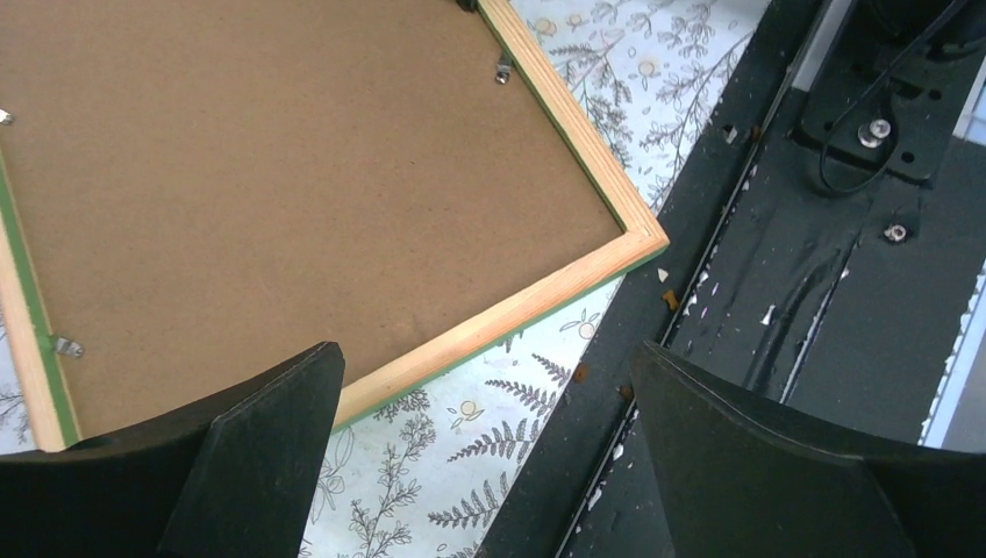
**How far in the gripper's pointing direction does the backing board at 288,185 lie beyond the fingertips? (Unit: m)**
Approximately 0.144 meters.

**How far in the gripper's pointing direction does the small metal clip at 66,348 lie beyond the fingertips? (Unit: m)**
Approximately 0.067 meters.

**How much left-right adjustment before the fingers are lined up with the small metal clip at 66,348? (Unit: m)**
0.235 meters to the left or so.

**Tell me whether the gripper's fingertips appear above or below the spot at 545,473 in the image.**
In the image, the gripper's fingertips are above the spot at 545,473.

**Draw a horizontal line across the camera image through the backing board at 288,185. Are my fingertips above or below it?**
The fingertips appear below the backing board at 288,185 in the camera image.

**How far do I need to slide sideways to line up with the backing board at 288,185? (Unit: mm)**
About 116 millimeters to the left, I think.

